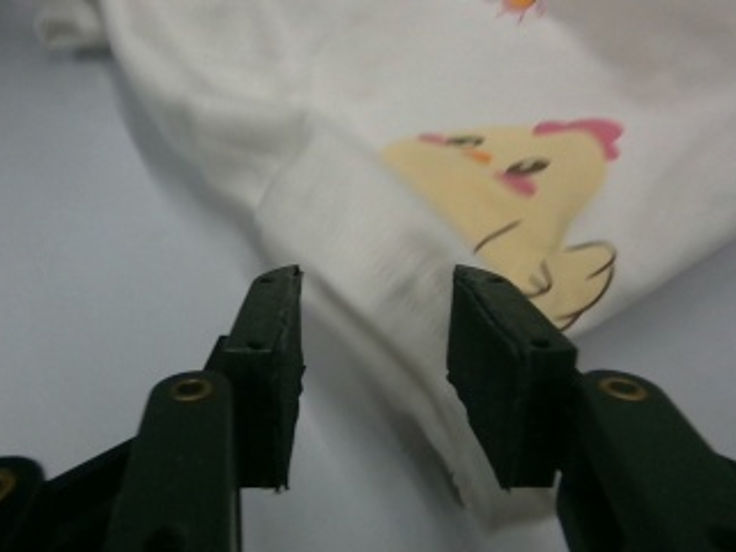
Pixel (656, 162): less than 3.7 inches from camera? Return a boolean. false
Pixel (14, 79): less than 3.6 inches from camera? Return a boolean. false
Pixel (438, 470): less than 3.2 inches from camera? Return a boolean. false
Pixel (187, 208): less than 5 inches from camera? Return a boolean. false
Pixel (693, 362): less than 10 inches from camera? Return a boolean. true
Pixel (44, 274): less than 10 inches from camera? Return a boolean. true
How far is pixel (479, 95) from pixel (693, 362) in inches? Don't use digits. five inches
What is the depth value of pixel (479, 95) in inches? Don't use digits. eight inches
